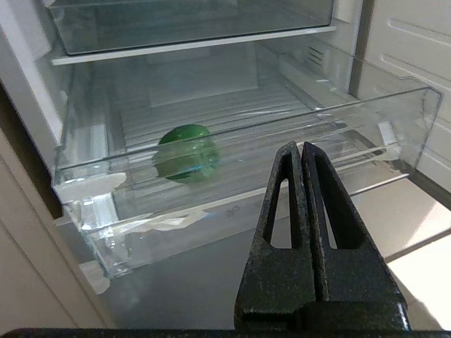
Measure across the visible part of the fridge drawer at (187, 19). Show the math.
Actual size: about 38.2 cm
Endpoints: (53, 19), (331, 19)
Size in pixels = 331 - 53 = 278 px
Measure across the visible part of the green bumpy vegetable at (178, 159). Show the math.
Actual size: about 5.6 cm
Endpoints: (157, 170), (213, 142)
Size in pixels = sqrt((213 - 157)^2 + (170 - 142)^2) = 63 px
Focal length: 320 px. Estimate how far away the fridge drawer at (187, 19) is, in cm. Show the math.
Distance from the camera = focal length * actual size / size in pixels = 320 * 38.2 / 278 = 44.0 cm
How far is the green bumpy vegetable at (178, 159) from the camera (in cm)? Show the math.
Distance from the camera = focal length * actual size / size in pixels = 320 * 5.6 / 63 = 28.4 cm
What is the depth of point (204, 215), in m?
0.33
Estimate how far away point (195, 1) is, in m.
0.44
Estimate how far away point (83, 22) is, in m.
0.39
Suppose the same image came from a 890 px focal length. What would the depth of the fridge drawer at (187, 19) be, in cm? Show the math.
Distance from the camera = focal length * actual size / size in pixels = 890 * 38.2 / 278 = 122.3 cm
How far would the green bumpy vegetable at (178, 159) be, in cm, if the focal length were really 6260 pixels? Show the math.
Distance from the camera = focal length * actual size / size in pixels = 6260 * 5.6 / 63 = 556.4 cm
